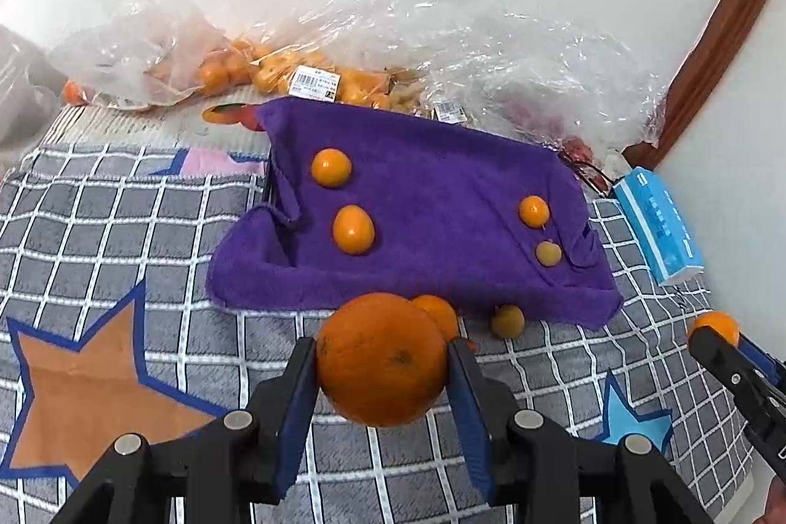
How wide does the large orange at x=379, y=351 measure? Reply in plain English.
3.8 centimeters or so.
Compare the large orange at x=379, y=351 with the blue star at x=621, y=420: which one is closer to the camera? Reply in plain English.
It looks like the large orange is nearer.
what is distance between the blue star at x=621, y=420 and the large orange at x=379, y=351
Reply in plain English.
I'd say 30.9 centimeters.
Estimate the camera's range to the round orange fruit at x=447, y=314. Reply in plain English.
I'd say 25.2 centimeters.
